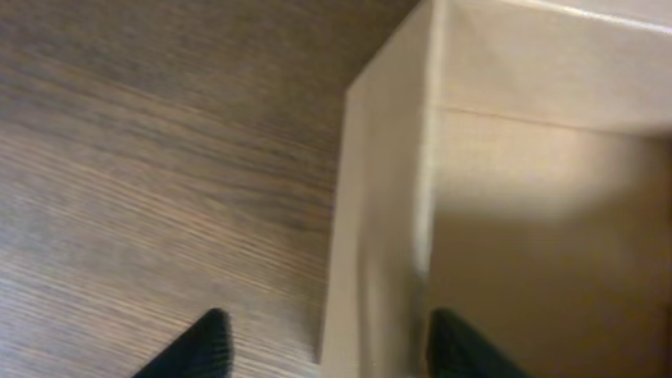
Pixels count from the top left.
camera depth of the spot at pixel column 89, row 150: 18 cm
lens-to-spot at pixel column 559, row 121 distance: 20 cm
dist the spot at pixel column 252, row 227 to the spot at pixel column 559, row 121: 15 cm
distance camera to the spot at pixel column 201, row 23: 19 cm
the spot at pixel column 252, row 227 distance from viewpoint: 19 cm
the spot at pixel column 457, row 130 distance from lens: 20 cm
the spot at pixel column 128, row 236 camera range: 18 cm
